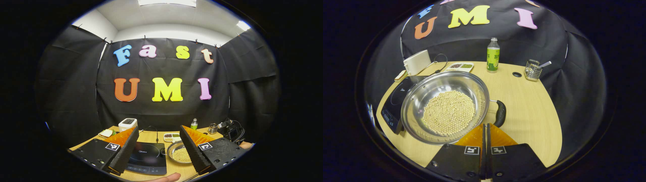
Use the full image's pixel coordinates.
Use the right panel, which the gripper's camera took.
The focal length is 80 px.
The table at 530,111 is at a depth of 9.6 inches.
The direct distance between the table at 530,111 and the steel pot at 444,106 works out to 11.6 inches.
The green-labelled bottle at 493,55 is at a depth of 13.9 inches.
